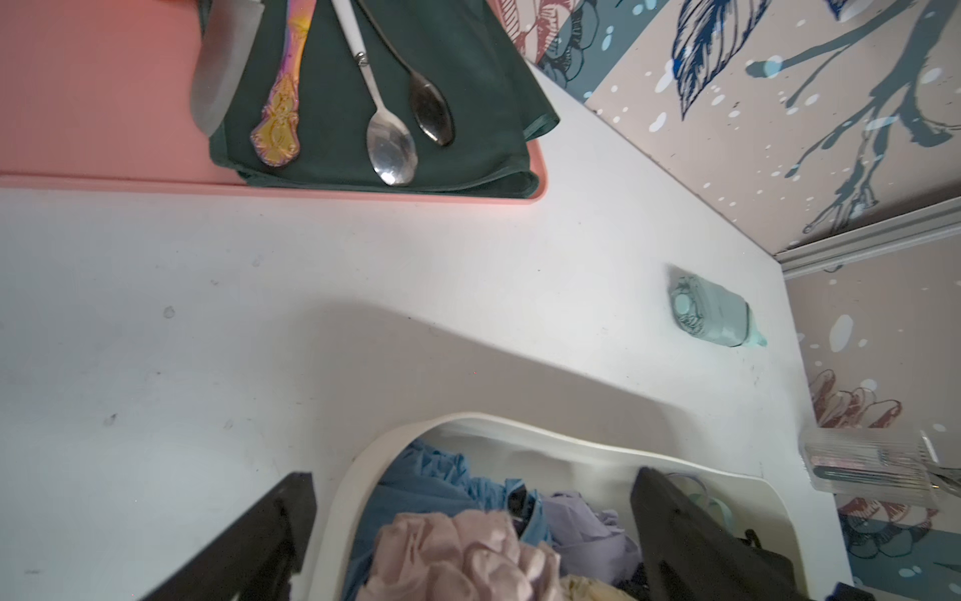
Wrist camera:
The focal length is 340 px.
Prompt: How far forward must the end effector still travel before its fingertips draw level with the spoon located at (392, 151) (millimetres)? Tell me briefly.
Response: About 201 mm along the axis.

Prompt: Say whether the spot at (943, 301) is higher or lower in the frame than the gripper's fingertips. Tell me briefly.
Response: In the frame, the spot at (943, 301) appears higher than the gripper's fingertips.

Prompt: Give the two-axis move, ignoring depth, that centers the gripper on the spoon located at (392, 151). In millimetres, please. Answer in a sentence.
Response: Move the gripper 60 mm to the left and 64 mm up.

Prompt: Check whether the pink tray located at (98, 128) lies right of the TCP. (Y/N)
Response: N

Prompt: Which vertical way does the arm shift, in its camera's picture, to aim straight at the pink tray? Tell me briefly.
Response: Up in the wrist-cam view.

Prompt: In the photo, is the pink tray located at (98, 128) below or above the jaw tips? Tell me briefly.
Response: The pink tray located at (98, 128) appears above the jaw tips in the photo.

